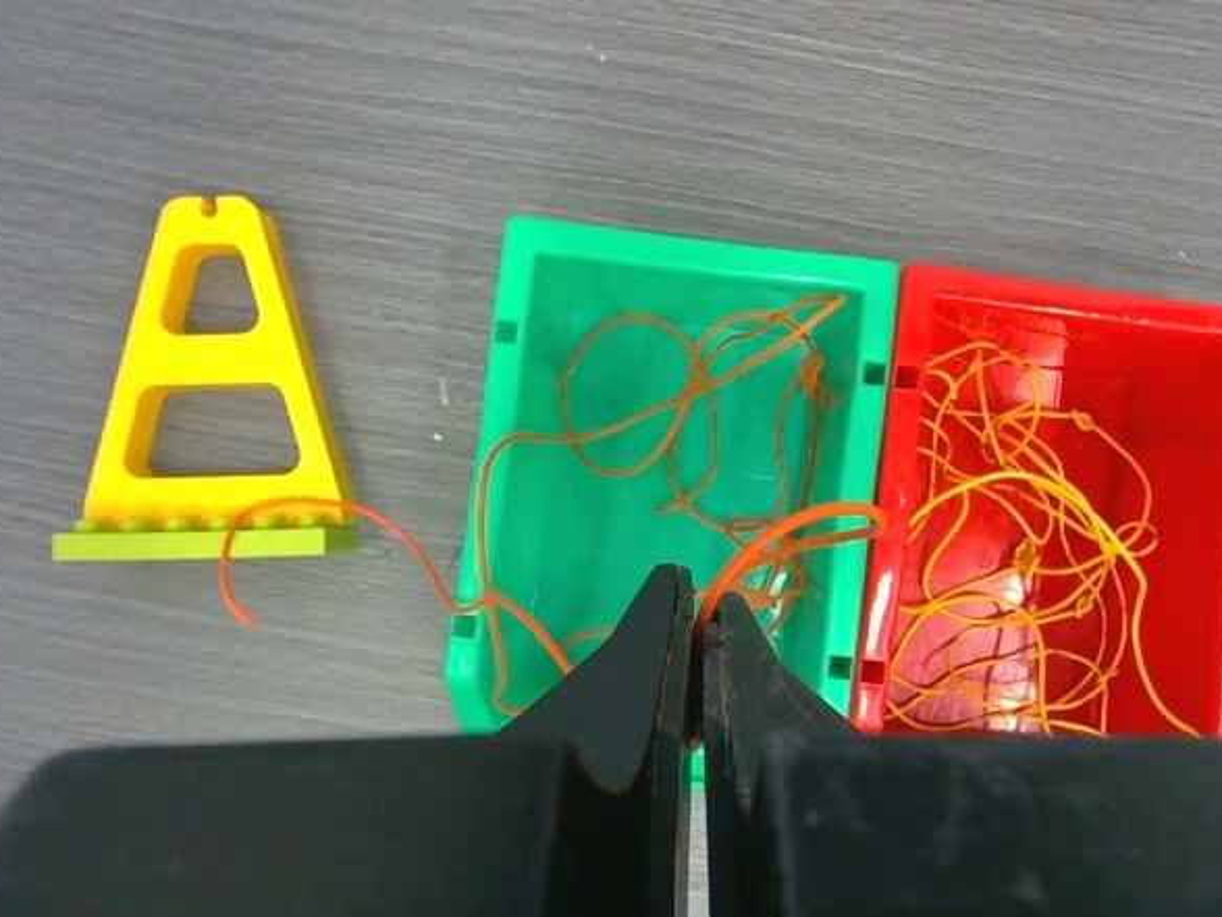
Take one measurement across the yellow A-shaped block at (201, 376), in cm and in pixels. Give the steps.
Actual size ≈ 13.4 cm
Endpoints: (201, 198), (201, 558)
Size in pixels = 558 - 198 = 360 px
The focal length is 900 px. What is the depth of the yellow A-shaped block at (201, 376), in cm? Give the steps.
Depth = focal length * actual size / size in pixels = 900 * 13.4 / 360 = 33.5 cm
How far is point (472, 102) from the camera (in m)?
0.35
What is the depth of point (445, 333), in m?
0.35
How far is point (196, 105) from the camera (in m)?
0.35
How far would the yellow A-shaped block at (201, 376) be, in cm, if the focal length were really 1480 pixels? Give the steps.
Depth = focal length * actual size / size in pixels = 1480 * 13.4 / 360 = 55.1 cm
